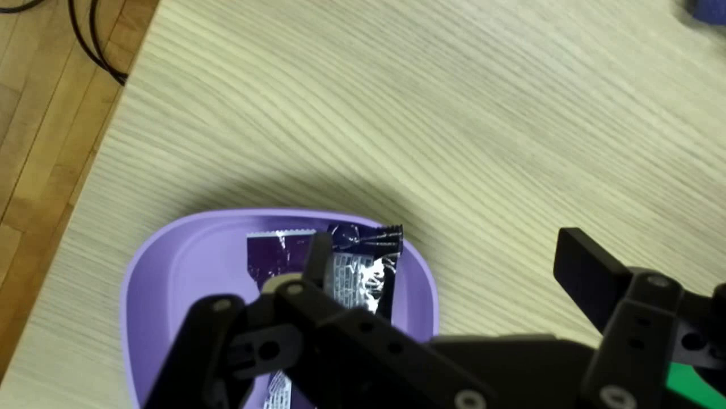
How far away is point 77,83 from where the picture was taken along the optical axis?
0.917 m

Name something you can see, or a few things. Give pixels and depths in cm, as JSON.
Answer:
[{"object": "rounded-square lavender plate", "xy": [198, 267], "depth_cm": 26.1}, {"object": "pale wood-grain table", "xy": [454, 142], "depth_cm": 24.8}]

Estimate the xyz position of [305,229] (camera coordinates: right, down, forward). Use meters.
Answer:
(-0.036, 0.017, 0.244)

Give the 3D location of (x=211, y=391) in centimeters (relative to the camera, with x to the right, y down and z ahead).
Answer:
(-3.0, 3.6, 7.9)

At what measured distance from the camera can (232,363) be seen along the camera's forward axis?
9.9 centimetres

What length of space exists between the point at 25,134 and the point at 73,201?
177mm

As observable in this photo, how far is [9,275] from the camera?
3.413 ft

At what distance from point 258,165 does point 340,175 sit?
4.9 centimetres

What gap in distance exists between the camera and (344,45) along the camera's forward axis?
0.230 meters

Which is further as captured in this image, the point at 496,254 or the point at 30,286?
the point at 30,286

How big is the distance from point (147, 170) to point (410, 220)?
0.527ft

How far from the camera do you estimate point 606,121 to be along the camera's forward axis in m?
0.248

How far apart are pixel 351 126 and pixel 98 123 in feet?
3.057

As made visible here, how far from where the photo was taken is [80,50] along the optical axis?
2.947ft

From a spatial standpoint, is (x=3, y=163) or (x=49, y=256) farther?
(x=49, y=256)

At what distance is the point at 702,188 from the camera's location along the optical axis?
0.262 m

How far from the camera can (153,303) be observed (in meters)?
0.254

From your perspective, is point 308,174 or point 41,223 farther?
point 41,223
